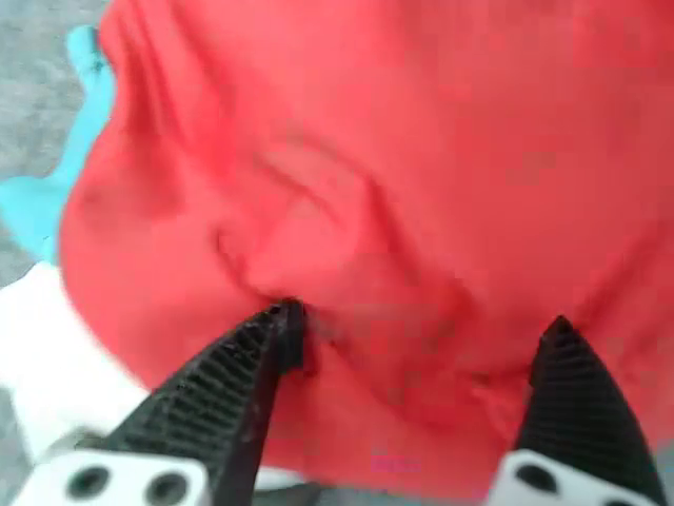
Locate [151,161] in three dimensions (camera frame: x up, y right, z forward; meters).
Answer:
(0.025, -0.054, 0.144)

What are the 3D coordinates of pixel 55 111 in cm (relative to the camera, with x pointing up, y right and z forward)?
(6.2, -12.7, 22.1)

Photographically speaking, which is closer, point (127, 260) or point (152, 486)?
point (152, 486)

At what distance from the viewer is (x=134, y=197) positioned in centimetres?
14.3

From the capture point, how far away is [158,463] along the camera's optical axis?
7.5 cm

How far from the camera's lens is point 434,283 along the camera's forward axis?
0.13m

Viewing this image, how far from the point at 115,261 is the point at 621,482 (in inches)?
5.27

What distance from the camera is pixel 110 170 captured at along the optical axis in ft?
0.46

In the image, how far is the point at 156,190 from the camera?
0.471 ft

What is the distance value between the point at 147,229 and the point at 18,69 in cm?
14.5

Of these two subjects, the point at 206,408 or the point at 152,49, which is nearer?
the point at 206,408

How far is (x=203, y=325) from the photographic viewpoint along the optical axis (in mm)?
137

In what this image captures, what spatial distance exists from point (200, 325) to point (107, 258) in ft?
0.12

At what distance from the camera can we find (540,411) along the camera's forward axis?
9.0cm

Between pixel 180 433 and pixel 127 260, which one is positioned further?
pixel 127 260

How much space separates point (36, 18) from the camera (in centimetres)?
22.4
